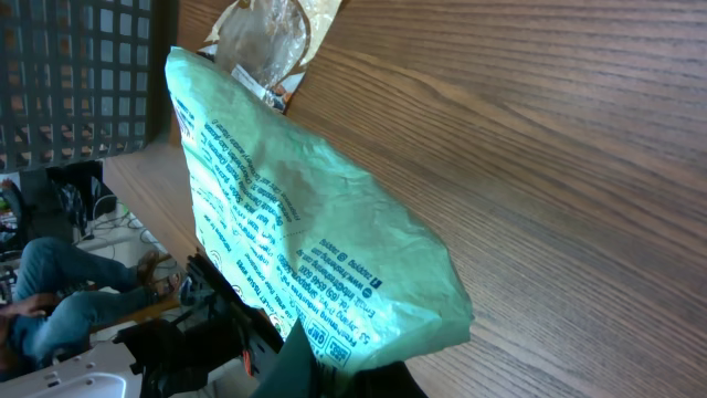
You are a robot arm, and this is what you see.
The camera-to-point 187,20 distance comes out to fifty-one centimetres.
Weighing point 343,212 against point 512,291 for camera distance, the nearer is point 343,212.
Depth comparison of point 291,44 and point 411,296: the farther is point 291,44.
